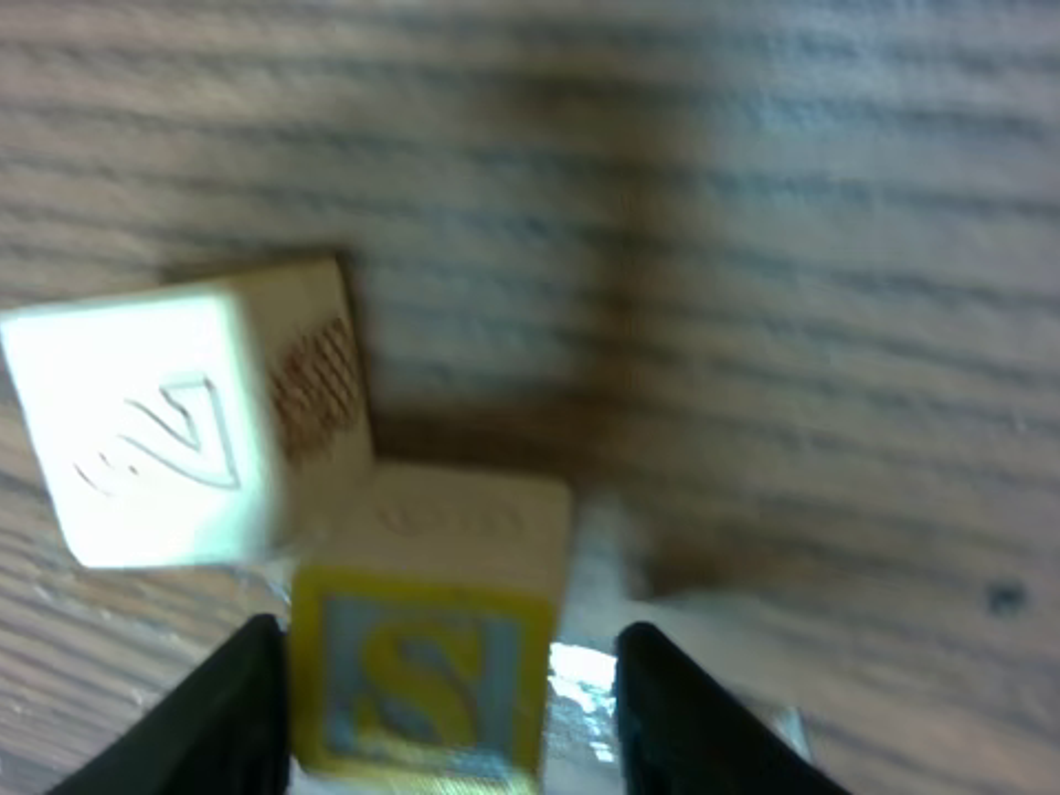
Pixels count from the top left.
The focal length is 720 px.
Operator: If this photo were flipped left-to-right, would the yellow-faced cube located at (x=429, y=581) appear to the left or right of the small cube located at (x=191, y=383)?
Robot: left
Operator: Which direction, left or right, in the image should the small cube located at (x=191, y=383) be carried to place it onto the yellow-faced cube located at (x=429, y=581)?
Robot: right
Operator: Cropping in from just one edge, from which edge, top or bottom, would the yellow-faced cube located at (x=429, y=581) survive longer than the small cube located at (x=191, y=383)?
Robot: top
